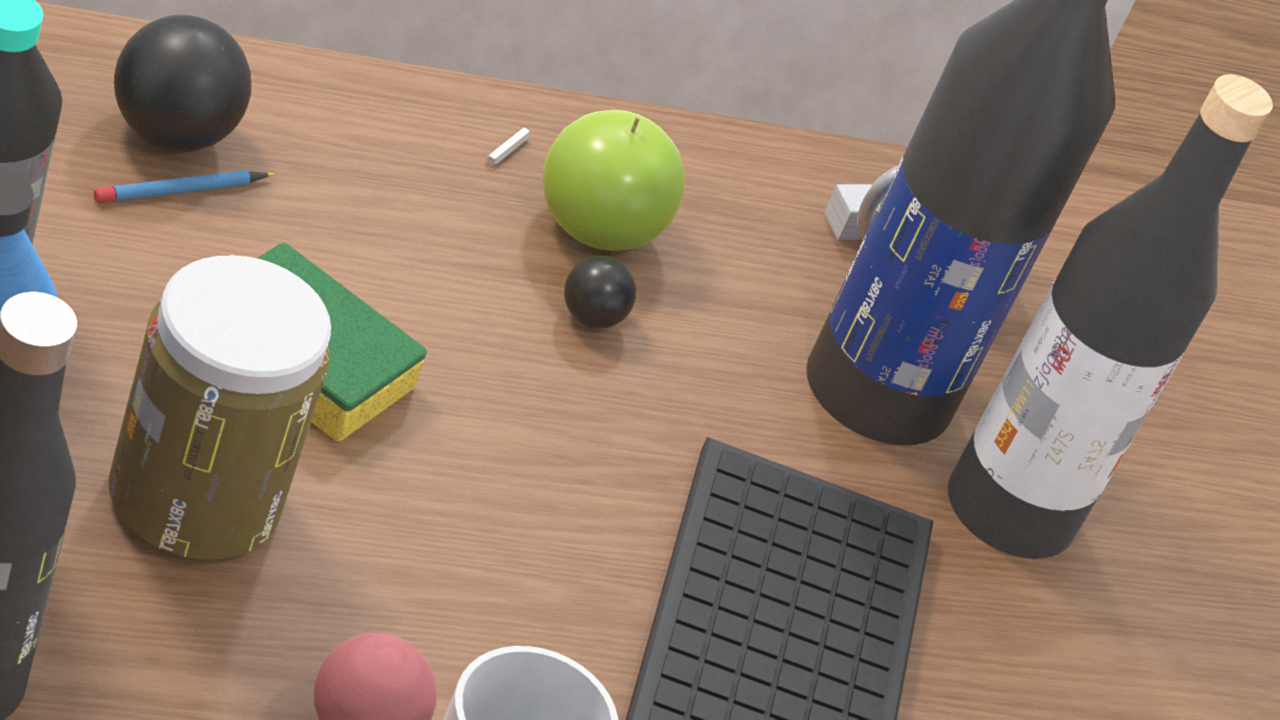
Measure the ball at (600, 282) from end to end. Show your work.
True size ~ 3.9 cm
Edges: (600, 256), (600, 328)
Size in pixels = 328 - 256 = 72 px
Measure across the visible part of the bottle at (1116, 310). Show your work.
True size ~ 7.4 cm
Edges: (1057, 276), (1184, 350)
Size in pixels = sqrt((1184 - 1057)**2 + (350 - 276)**2) = 147 px
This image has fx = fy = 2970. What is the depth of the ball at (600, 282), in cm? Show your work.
Depth = focal length * true size / size in pixels = 2970 * 3.9 / 72 = 160.9 cm
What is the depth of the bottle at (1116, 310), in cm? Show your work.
Depth = focal length * true size / size in pixels = 2970 * 7.4 / 147 = 149.5 cm
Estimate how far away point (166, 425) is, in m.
1.38
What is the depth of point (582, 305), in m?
1.61
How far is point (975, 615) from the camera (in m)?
1.56
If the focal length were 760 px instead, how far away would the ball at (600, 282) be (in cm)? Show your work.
Depth = focal length * true size / size in pixels = 760 * 3.9 / 72 = 41.2 cm
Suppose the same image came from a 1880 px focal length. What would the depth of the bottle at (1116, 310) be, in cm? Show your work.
Depth = focal length * true size / size in pixels = 1880 * 7.4 / 147 = 94.6 cm
